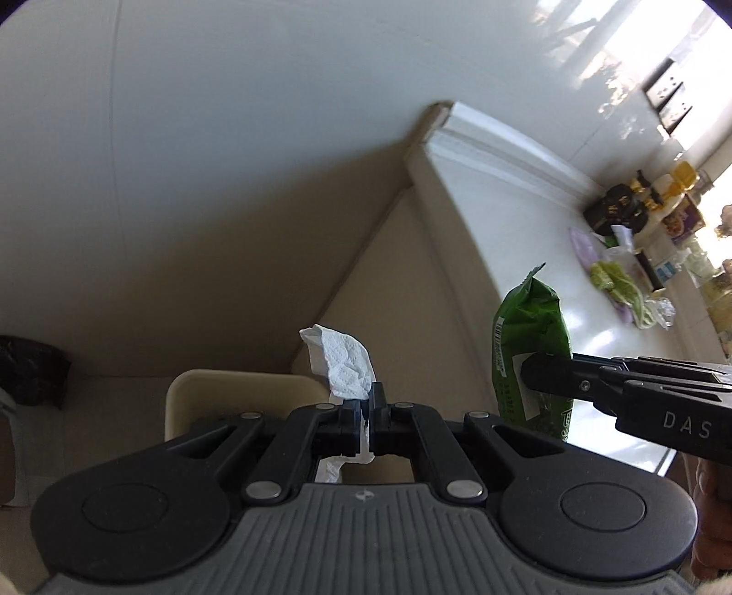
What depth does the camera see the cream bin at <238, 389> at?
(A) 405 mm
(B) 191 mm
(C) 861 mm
(A) 405 mm
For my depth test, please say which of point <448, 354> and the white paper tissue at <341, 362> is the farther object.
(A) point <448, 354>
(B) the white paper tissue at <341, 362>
(A) point <448, 354>
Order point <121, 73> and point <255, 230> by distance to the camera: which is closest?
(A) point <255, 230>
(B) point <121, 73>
(B) point <121, 73>
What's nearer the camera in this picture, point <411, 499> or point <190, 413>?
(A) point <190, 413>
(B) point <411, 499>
(B) point <411, 499>
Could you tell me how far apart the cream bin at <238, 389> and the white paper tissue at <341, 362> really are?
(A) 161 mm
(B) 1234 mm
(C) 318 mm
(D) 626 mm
(C) 318 mm
